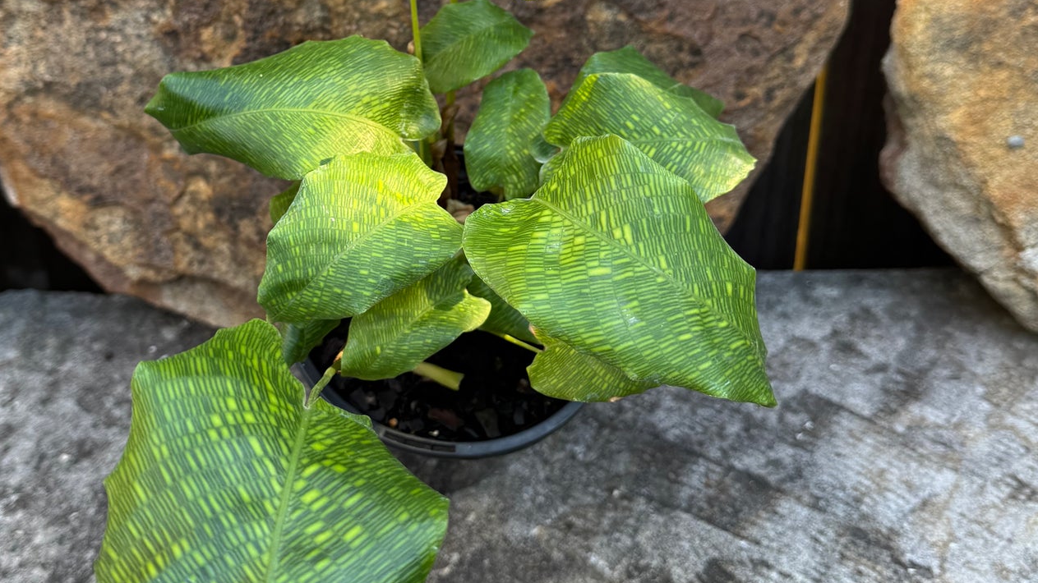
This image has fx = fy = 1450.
1. What depth does the camera see the black plastic pot at in inches?
26 inches
2. Between point (1010,343) and the potted plant near (384,210), what's closest to the camera?
the potted plant near (384,210)
3. Give me the direct distance from the potted plant near (384,210) to the black plastic pot near (450,447). Report lengths in inches.
7 inches
4. I'd like the distance from the camera to point (744,476). Report lengths in inches.
27 inches
5. Could you estimate how far point (688,345) is from the camera in inches?
19 inches
6. Is it more than 46 inches from the camera to point (14,570)?
no
